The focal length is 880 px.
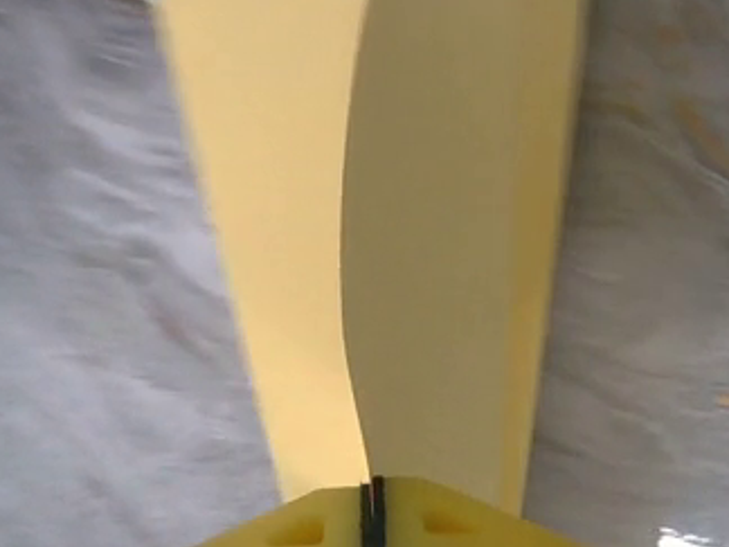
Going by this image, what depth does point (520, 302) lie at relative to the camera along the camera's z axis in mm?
160

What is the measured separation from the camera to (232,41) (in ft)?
0.636

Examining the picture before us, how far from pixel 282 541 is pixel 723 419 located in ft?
0.317

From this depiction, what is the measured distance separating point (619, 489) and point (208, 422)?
3.92 inches

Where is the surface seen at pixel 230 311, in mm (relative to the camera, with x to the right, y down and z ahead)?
(-31, 9, 206)

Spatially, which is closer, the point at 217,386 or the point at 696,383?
the point at 696,383

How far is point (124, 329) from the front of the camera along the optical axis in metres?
0.227

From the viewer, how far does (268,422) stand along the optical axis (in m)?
0.205

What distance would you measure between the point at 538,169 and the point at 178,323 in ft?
0.335

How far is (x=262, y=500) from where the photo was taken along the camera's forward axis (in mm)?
209

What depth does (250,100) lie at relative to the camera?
19.3 centimetres

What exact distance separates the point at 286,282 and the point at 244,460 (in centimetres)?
4.6

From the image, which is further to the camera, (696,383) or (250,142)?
(250,142)

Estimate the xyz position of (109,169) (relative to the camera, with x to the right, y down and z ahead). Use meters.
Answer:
(-0.065, -0.026, 0.222)

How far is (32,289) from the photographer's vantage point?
0.246 m

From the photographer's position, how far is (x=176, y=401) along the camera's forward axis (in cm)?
22.0

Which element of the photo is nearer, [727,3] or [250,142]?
[727,3]

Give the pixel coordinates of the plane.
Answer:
[406, 174]
